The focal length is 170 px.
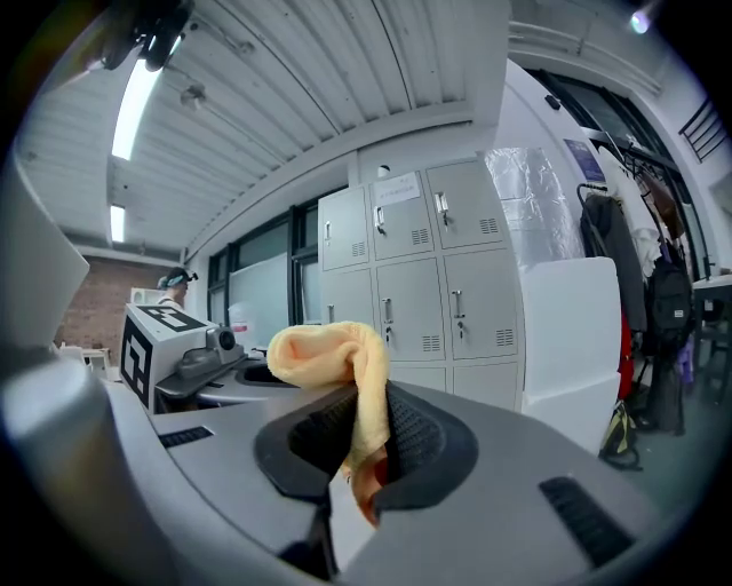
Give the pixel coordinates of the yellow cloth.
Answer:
(333,349)

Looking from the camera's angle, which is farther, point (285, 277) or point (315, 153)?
point (285, 277)

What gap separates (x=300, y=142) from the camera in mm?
1400

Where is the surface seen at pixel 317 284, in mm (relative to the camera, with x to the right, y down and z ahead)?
(-565, -115, 1868)

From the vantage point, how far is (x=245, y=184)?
1.795 m

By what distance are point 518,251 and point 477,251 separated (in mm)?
226

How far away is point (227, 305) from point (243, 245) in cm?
111.5

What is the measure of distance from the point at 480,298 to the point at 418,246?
338 mm

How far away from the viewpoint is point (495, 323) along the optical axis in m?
0.588

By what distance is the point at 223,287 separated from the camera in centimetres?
276.4

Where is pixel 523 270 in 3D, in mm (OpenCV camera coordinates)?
(583, -91, 520)

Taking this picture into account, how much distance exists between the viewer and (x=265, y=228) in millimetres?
2352

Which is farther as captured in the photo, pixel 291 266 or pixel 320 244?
pixel 291 266

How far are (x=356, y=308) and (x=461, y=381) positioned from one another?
0.570 metres

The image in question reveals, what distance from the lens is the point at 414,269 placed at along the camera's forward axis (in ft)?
2.379

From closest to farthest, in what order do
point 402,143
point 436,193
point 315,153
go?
point 436,193, point 402,143, point 315,153

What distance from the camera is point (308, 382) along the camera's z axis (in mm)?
96

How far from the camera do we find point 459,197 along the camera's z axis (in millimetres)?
660
